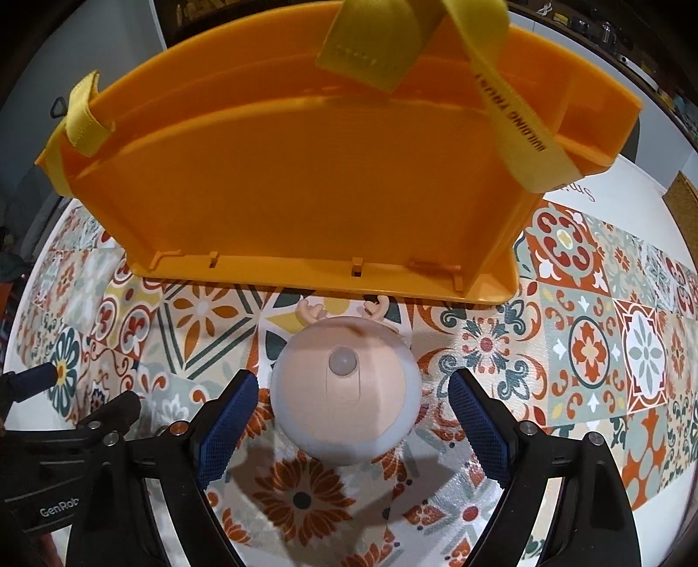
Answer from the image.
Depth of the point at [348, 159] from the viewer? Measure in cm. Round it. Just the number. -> 8
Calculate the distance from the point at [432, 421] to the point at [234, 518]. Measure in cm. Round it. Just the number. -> 13
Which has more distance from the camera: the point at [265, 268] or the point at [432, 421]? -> point at [265, 268]
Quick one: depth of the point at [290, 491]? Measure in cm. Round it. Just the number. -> 11
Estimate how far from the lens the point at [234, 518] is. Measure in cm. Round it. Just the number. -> 10
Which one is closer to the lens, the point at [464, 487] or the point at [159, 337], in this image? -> point at [464, 487]
